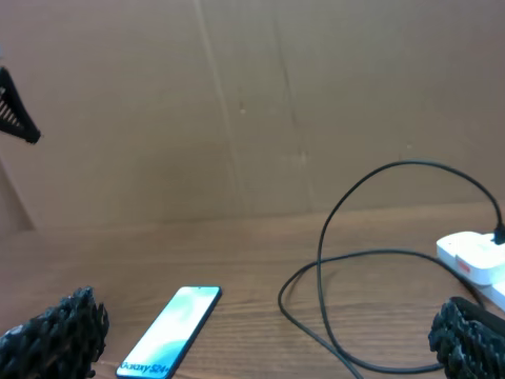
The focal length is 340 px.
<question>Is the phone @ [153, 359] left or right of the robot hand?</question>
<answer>left</answer>
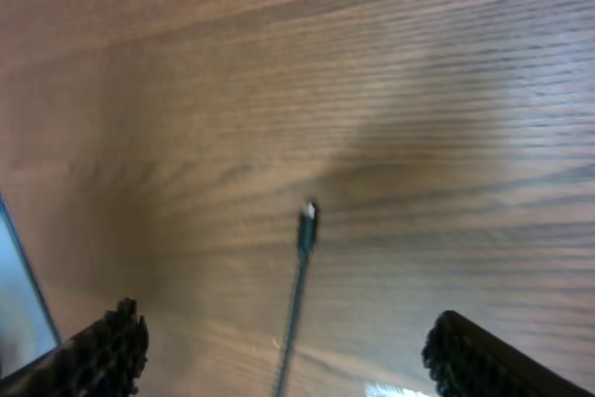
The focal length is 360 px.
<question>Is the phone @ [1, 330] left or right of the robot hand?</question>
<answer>left</answer>
